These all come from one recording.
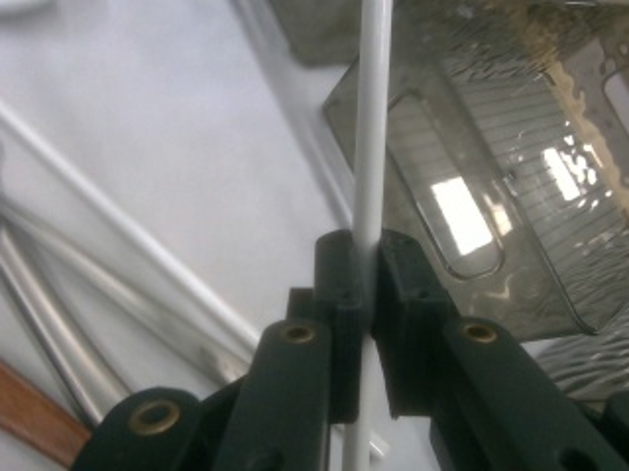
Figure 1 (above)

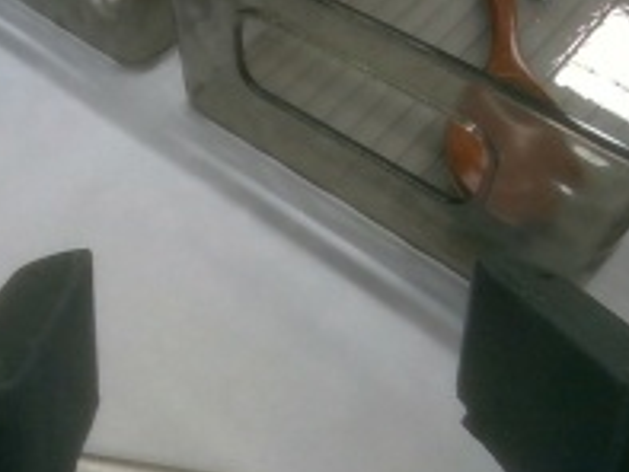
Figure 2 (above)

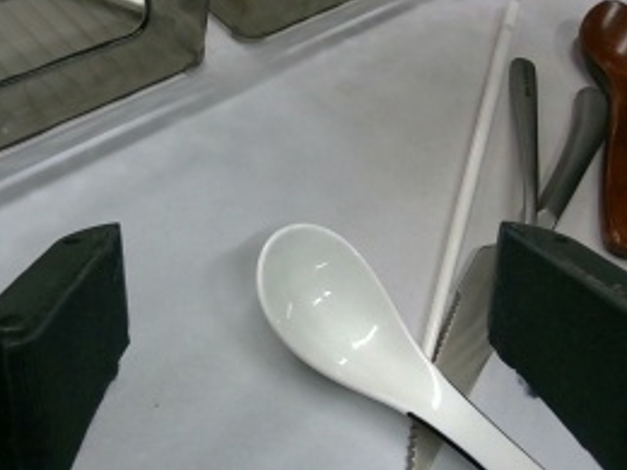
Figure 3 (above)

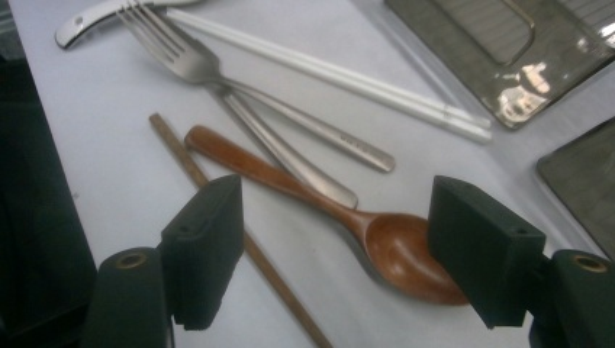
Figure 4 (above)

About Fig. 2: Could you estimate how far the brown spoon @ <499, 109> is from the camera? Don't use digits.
sixteen centimetres

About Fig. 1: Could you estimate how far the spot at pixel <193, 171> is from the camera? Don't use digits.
nineteen centimetres

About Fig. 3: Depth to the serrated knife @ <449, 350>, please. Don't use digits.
nineteen centimetres

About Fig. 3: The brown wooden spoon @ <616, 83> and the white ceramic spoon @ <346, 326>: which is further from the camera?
the brown wooden spoon

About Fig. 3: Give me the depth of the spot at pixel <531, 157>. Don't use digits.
twenty-five centimetres

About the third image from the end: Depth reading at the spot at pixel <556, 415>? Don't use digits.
eight centimetres

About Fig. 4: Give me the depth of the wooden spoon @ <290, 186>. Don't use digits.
eighteen centimetres

